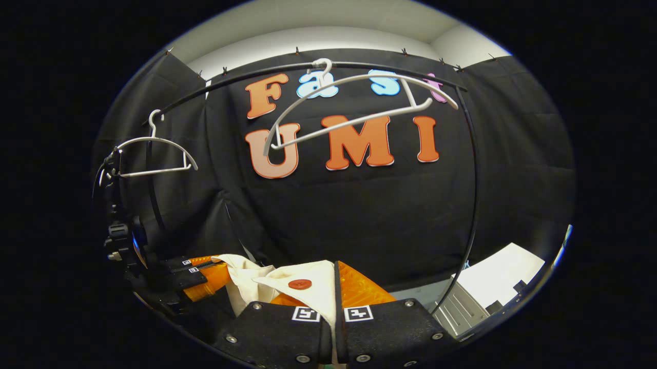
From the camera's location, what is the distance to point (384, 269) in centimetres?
97.8

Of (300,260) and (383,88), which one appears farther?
(300,260)

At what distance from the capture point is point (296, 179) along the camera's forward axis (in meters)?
0.885

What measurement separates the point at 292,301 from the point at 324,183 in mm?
814

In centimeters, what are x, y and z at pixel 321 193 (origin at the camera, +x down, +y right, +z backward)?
(3.3, -4.3, -89.3)

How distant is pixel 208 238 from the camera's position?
2.488 feet

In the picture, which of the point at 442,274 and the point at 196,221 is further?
the point at 442,274

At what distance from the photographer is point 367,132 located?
2.716ft

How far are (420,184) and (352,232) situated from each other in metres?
0.520

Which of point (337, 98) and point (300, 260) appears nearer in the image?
point (337, 98)

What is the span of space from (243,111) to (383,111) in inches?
32.75

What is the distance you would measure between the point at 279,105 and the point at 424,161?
0.923m

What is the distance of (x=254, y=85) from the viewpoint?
0.764 m

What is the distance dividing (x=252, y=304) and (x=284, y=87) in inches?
41.79

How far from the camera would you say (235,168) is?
34.77 inches

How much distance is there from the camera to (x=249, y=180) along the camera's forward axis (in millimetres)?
895

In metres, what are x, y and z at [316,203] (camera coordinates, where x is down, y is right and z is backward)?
(0.098, -0.070, -0.905)

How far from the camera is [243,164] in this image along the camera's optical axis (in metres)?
0.878

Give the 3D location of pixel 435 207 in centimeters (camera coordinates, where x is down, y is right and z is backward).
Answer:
(14.2, 67.6, -88.8)

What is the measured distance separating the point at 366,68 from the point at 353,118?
561mm

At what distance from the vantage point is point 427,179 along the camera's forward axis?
86.6 cm
